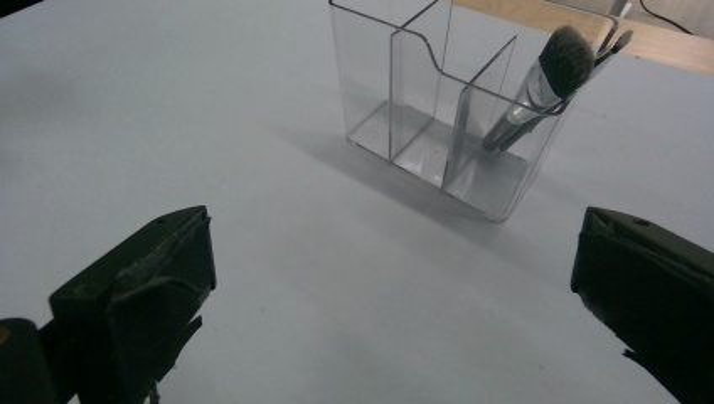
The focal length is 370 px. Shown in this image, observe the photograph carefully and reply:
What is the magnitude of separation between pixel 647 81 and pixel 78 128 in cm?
46.2

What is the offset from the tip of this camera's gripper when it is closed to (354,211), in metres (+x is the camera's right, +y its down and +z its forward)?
(-0.010, -0.003, 0.121)

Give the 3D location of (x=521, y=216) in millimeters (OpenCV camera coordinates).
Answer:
(102, 8, 223)

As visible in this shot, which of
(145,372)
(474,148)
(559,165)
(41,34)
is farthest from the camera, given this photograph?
(41,34)

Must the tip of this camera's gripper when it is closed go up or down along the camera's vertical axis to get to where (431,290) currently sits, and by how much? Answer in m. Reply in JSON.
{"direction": "down", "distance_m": 0.040}

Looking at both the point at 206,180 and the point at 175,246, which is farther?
the point at 206,180

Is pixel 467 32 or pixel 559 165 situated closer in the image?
pixel 467 32

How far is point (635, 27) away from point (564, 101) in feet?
1.09

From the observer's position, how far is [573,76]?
12.7 cm

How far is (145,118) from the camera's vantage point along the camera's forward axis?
299 mm

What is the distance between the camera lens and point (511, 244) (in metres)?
0.21

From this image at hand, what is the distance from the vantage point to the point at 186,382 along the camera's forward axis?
0.18 metres

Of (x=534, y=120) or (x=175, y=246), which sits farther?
(x=534, y=120)

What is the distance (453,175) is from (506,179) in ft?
0.11

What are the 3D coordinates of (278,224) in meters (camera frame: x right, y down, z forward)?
(-0.048, 0.014, 0.230)

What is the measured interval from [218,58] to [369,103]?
200mm

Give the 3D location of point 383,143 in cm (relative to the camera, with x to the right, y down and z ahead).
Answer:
(1.8, -3.9, 24.2)

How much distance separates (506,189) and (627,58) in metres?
0.22

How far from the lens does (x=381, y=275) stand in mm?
207

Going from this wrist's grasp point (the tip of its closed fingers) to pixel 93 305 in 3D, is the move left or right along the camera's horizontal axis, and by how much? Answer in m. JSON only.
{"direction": "left", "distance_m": 0.049}

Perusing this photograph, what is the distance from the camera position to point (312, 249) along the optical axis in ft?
0.72

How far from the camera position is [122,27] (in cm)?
38.8

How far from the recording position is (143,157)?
0.899 feet

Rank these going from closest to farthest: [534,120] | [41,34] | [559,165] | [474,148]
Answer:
[534,120]
[474,148]
[559,165]
[41,34]

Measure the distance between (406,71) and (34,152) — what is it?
0.30m

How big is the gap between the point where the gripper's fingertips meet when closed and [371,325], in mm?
96

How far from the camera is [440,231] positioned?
22.1cm
